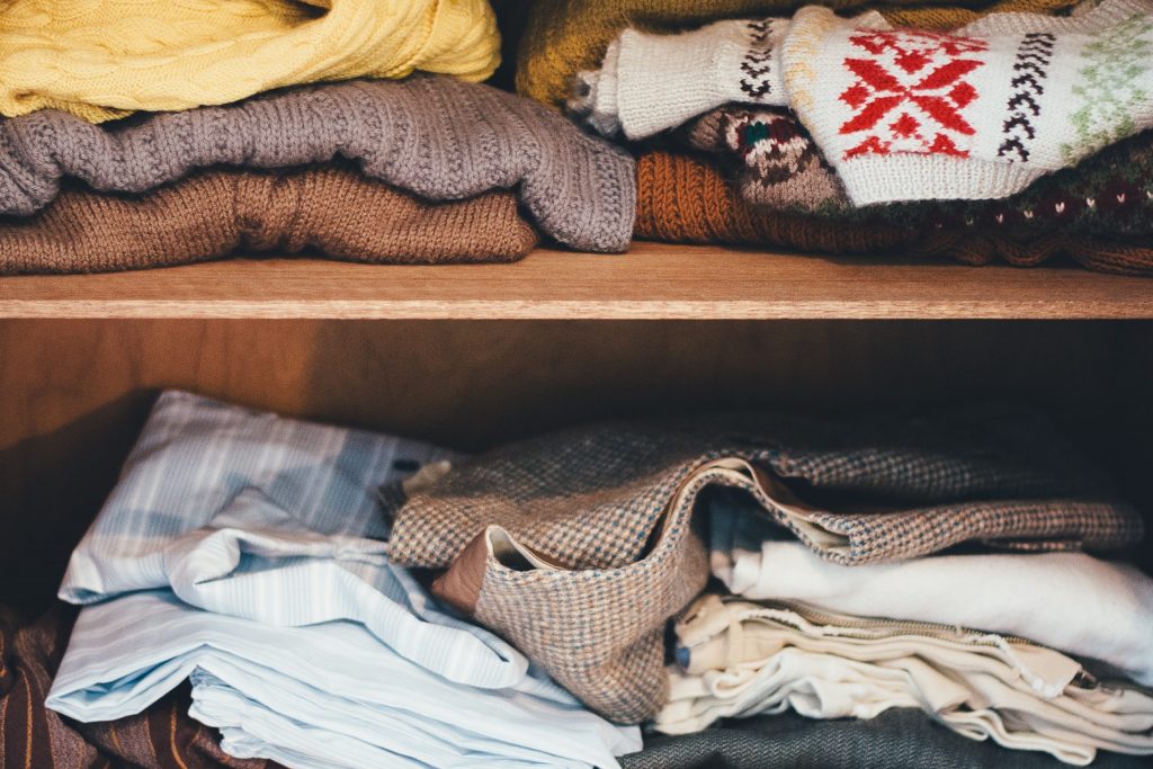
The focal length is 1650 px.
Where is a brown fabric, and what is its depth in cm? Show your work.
Location: (659, 493)
Edge pixels: (399, 563), (1091, 471)
Size in pixels = sqrt((1091 - 399)**2 + (563 - 471)**2) = 698 px
Real size ~ 33.0 cm
Distance = focal length * real size / size in pixels = 1650 * 33.0 / 698 = 78.0 cm
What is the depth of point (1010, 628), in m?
0.801
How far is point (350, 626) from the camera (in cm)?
77.8
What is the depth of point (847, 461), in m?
0.795
